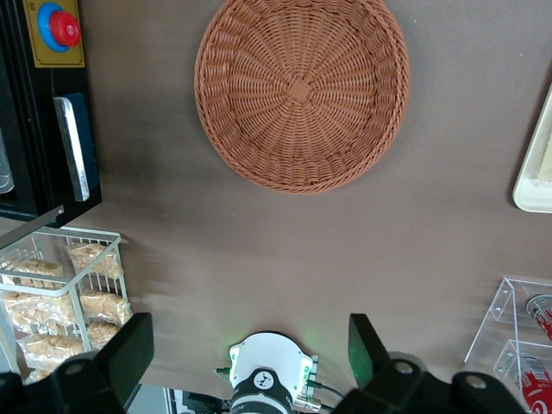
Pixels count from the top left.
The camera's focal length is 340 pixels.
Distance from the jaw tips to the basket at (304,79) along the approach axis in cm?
35.7
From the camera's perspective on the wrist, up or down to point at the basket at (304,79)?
up
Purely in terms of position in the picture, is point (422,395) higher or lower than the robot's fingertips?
lower
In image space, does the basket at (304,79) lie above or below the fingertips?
above
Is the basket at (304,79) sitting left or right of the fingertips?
right
